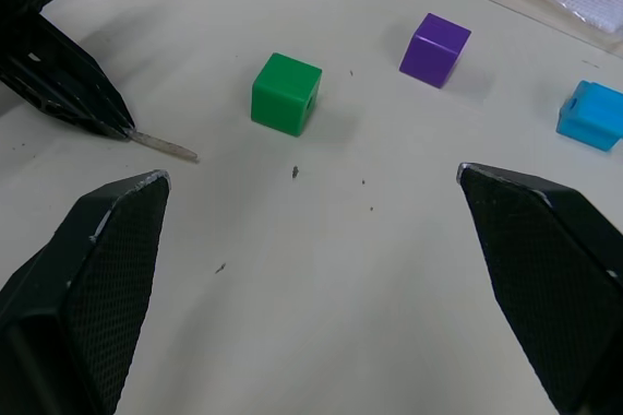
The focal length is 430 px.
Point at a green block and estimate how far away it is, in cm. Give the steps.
Location: (287, 94)
Edge pixels: (271, 128), (296, 59)
Apparent size = sqrt((296 - 271)**2 + (128 - 59)**2) = 73 px
True size ~ 3.9 cm
Distance from the camera = focal length * true size / apparent size = 430 * 3.9 / 73 = 23.0 cm
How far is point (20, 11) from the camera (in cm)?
19.2
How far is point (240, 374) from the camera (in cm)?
16.3
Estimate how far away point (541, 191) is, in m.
0.074
